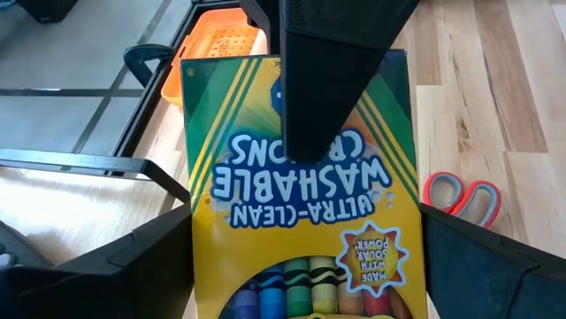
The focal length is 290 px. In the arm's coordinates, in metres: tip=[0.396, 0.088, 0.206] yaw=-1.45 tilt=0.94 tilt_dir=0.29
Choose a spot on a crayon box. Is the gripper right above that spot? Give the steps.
Crayon box: pixel (307, 244)
Where the gripper would land: (311, 212)
Gap right in the picture ~ 0.001 m
Gap up in the picture ~ -0.018 m
Picture right, in the arm's axes = (cos(yaw), sin(yaw)) = (cos(-1.45), sin(-1.45)) = (0.121, -0.993)
Picture up, in the arm's axes = (-sin(yaw), cos(yaw)) = (0.993, 0.121)
Move = gap right * picture right + gap up * picture up = 0.001 * (0.121, -0.993) + (-0.018) * (0.993, 0.121) = (-0.018, -0.003) m
Target = tip + move = (0.396, 0.088) + (-0.018, -0.003) = (0.378, 0.085) m
Distance to move = sqrt((-0.018)**2 + (-0.003)**2) = 0.018 m
Lined up (within 0.02 m)? 0.018 < 0.02, so yes
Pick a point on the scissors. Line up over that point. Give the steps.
Scissors: pixel (456, 206)
Where the gripper would land: (311, 212)
Gap right in the picture ~ 0.125 m
Gap up in the picture ~ 0.077 m
Picture right, in the arm's axes = (cos(yaw), sin(yaw)) = (cos(-1.45), sin(-1.45)) = (0.121, -0.993)
Picture up, in the arm's axes = (-sin(yaw), cos(yaw)) = (0.993, 0.121)
Move = gap right * picture right + gap up * picture up = 0.125 * (0.121, -0.993) + 0.077 * (0.993, 0.121) = (0.092, -0.115) m
Target = tip + move = (0.396, 0.088) + (0.092, -0.115) = (0.488, -0.027) m
Distance to move = sqrt(0.092**2 + (-0.115)**2) = 0.147 m
Lined up already (within 0.02 m)? 0.147 >= 0.02, so no
